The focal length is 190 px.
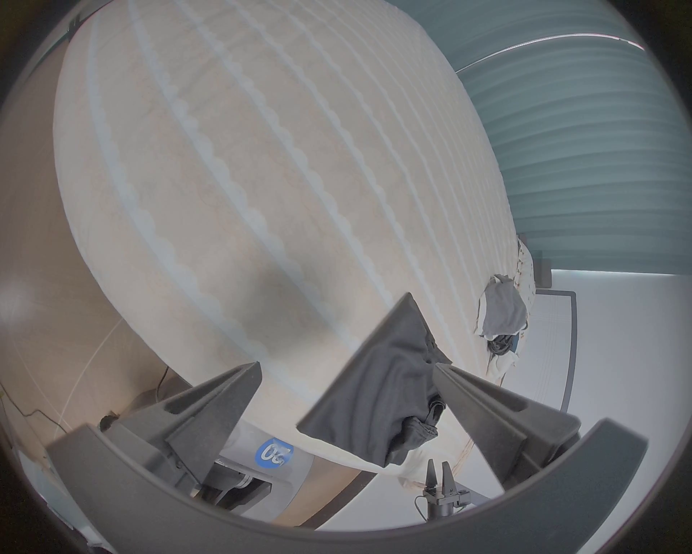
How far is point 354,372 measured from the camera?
0.204 meters

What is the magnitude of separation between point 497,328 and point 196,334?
2.175 ft

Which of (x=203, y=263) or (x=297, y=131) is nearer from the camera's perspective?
(x=203, y=263)

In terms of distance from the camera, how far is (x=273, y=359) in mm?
162

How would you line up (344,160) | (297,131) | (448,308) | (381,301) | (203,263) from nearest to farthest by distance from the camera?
(203,263), (297,131), (344,160), (381,301), (448,308)

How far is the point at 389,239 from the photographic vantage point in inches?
9.69

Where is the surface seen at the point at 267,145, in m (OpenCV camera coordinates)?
(-0.075, -0.128, 0.152)

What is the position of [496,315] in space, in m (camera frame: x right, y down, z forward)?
(0.446, 0.112, 0.449)

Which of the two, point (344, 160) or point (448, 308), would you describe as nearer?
point (344, 160)

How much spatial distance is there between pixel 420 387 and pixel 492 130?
1625mm

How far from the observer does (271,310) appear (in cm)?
16.2

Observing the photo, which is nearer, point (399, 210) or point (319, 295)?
point (319, 295)

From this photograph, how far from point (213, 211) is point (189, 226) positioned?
0.077 feet

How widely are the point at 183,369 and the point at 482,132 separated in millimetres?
1248

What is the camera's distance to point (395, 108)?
25.6 cm

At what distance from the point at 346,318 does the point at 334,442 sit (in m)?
0.168

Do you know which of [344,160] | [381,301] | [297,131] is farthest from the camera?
[381,301]

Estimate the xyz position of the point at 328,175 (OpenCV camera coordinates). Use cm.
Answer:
(-1.8, -11.2, 19.1)

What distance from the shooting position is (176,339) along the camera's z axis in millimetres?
117

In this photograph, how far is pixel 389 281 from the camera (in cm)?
24.8

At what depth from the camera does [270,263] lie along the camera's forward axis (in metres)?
0.161

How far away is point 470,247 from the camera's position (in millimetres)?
418

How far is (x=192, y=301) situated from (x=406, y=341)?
25.9 cm
